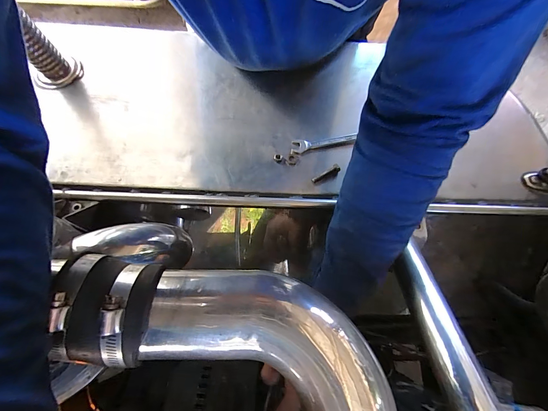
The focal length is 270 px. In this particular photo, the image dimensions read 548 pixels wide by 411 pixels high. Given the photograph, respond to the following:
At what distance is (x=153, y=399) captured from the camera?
363 millimetres

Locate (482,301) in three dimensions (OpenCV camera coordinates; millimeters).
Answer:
(354, 163, 467)

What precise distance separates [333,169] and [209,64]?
0.291 metres

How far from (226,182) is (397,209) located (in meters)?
0.232

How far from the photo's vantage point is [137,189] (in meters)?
0.392

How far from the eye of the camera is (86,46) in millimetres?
461

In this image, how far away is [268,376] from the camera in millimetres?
331

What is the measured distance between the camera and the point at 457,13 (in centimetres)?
18.8

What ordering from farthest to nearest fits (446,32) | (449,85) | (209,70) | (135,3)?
(135,3)
(209,70)
(449,85)
(446,32)

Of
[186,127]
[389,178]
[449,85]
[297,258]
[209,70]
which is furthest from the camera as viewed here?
[297,258]

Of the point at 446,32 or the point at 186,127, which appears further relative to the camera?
the point at 186,127

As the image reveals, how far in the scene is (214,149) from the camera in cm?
42.0

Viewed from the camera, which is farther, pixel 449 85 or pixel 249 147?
pixel 249 147

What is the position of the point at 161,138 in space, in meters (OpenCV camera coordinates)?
(-0.173, -0.104, 0.424)

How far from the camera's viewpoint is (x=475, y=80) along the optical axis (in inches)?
8.81

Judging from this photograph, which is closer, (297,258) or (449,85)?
(449,85)

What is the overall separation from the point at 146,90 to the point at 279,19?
11.80 inches

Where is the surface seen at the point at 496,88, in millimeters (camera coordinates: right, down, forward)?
(189, -100, 234)

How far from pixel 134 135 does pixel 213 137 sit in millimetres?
120

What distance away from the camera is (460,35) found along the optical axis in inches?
7.72

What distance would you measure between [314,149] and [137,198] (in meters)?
0.267

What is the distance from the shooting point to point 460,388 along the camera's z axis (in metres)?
0.228

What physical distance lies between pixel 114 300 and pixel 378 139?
0.270 meters
